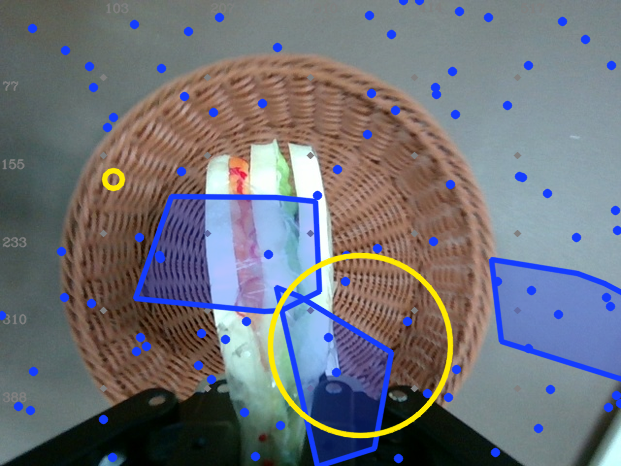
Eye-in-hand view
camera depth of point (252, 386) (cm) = 11.0
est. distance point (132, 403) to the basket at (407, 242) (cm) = 22.6
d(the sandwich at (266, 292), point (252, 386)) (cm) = 2.8
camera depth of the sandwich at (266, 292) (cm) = 11.9
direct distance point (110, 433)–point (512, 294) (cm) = 30.7
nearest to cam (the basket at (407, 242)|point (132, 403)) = point (132, 403)
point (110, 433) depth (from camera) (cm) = 9.6
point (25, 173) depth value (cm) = 29.9
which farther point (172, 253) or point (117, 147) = point (172, 253)
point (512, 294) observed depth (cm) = 31.2
